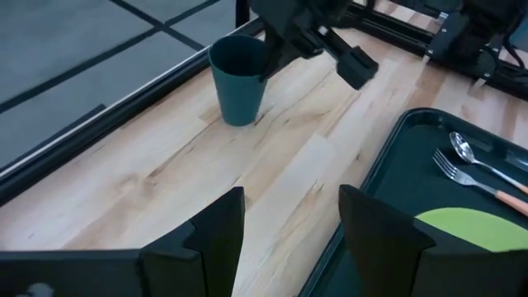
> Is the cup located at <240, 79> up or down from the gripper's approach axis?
The gripper should go up.
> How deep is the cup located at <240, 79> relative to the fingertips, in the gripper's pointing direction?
23.4 centimetres.
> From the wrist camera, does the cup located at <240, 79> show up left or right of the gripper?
Left, judging by the image.
